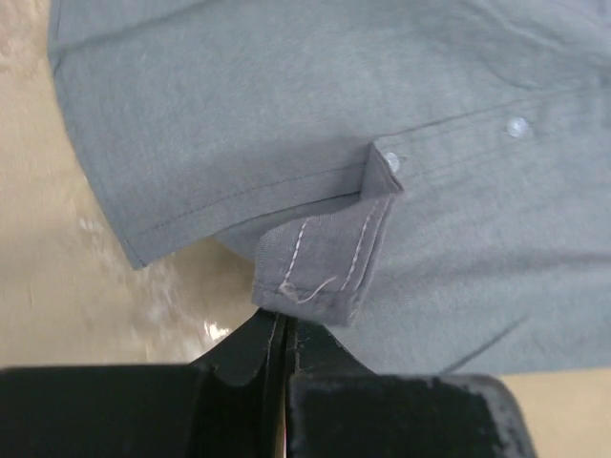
Operator: Which is more close to camera, the spot at pixel 80,28 or the spot at pixel 479,96?
Robot: The spot at pixel 80,28.
Operator: What's the range from the camera to the spot at pixel 360,197?
Robot: Roughly 20.8 cm.
Operator: How long would a straight line from the spot at pixel 334,132 to the spot at pixel 80,28 be?
Robot: Roughly 13.4 cm.
Operator: Please report the distance between the lens and the spot at pixel 396,223.
Robot: Roughly 21.1 cm.
Operator: How far is the spot at pixel 460,239 from me, looking through this camera?
Robot: Roughly 21.8 cm.
Operator: camera to the spot at pixel 334,132 distance pls
Robot: Roughly 20.4 cm.
Operator: Checking: how far is the spot at pixel 184,290 from my camera right now?
Robot: Roughly 20.2 cm.
